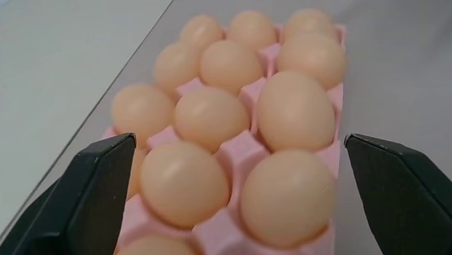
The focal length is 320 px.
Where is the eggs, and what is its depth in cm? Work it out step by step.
Position in the image: (295, 108)
Edges: (257, 112), (333, 110)
Size in pixels = √((333 − 257)² + (112 − 110)²) = 76 px
Physical size ≈ 3.7 cm
Distance = focal length × physical size ÷ size in pixels = 320 × 3.7 ÷ 76 = 15.6 cm
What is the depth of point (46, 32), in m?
0.435
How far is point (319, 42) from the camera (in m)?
0.185
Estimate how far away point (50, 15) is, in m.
0.481
